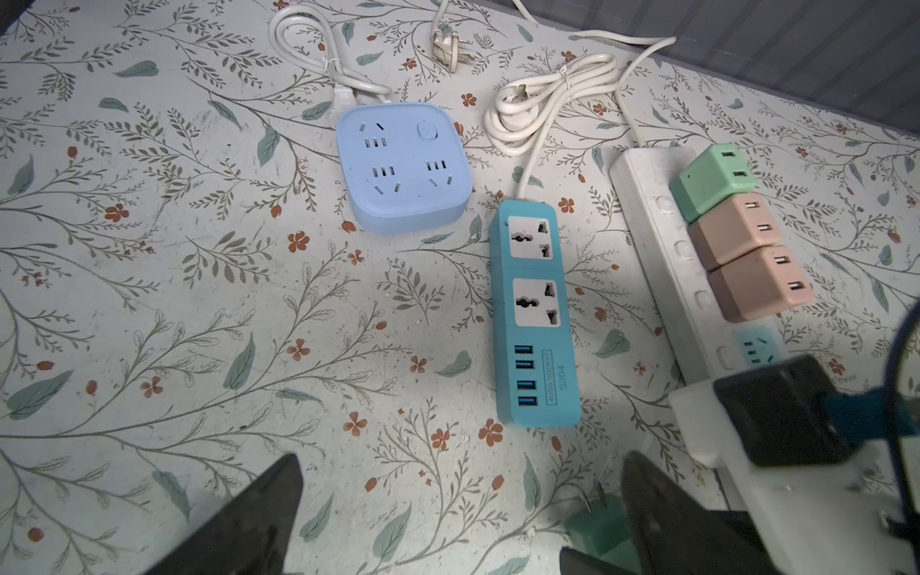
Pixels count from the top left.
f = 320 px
What's the move from fingertips to the green plug at pixel (597, 528), per gripper axis? Right: 8.6 cm, down: 12.6 cm, forward: 5.4 cm.
What's the move from fingertips to the light-blue square socket at pixel (402, 169), per gripper axis? Left: 4.1 cm, up: 5.2 cm, forward: 19.9 cm.
Say the depth of the white power strip at pixel (657, 238). 27.4 cm.
With respect to the gripper, is the white power strip at pixel (657, 238) located on the left or on the right? Right.
